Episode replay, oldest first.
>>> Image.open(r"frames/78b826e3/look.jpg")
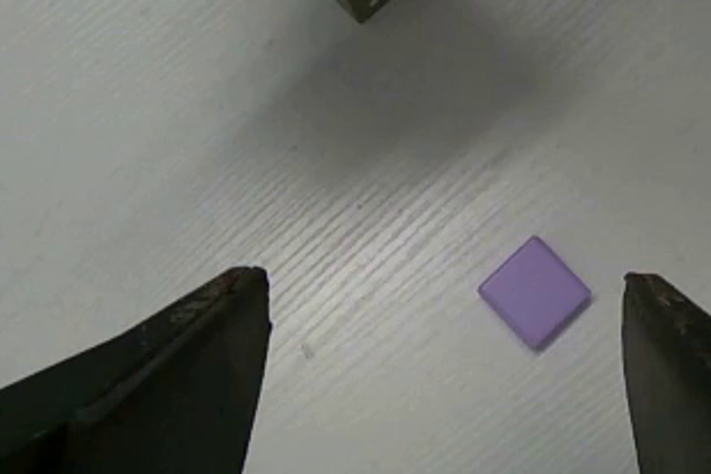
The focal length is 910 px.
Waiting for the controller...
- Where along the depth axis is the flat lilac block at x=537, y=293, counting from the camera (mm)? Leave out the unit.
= 326
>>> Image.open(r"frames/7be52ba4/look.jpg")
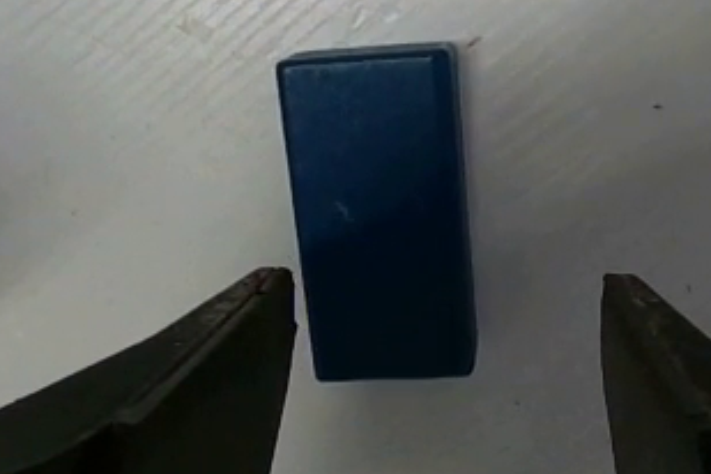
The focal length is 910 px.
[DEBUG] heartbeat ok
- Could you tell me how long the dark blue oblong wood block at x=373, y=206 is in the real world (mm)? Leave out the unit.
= 60
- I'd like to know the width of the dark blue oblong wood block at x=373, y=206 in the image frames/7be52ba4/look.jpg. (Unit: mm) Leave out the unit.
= 30
